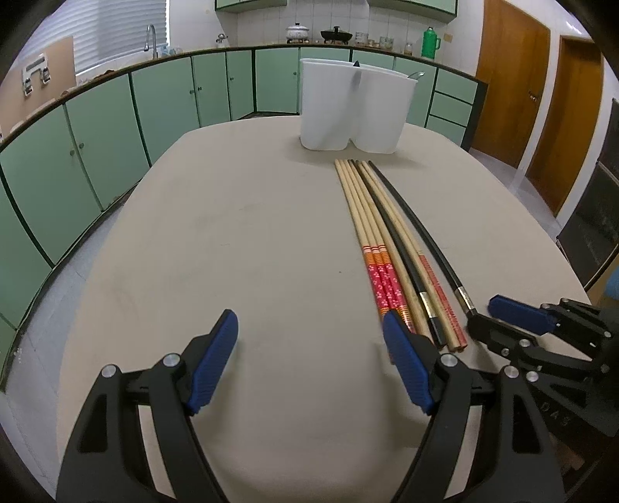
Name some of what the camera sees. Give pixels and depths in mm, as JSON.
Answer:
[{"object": "white holder", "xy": [354, 110], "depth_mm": 256}, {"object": "chopsticks", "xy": [382, 247], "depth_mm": 175}]

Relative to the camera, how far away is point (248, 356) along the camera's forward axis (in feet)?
0.39

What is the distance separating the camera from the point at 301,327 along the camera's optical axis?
0.13m

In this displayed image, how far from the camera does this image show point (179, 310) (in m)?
0.14

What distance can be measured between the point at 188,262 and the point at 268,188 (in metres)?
0.11

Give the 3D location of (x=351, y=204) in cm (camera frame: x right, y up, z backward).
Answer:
(3.7, 4.5, -21.4)

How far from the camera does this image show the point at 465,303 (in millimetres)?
144

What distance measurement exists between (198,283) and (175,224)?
0.257 feet

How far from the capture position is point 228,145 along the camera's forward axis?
31.1cm

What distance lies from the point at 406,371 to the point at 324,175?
0.22 metres

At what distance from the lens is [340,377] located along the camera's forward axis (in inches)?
4.50

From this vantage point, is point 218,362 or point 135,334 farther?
point 135,334

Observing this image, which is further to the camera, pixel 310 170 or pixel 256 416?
pixel 310 170

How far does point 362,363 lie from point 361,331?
2.0 centimetres

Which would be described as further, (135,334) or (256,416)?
(135,334)

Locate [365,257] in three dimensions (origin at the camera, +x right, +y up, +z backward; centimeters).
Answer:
(4.0, -0.3, -17.1)

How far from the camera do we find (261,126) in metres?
0.36

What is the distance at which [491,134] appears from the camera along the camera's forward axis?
185.0cm
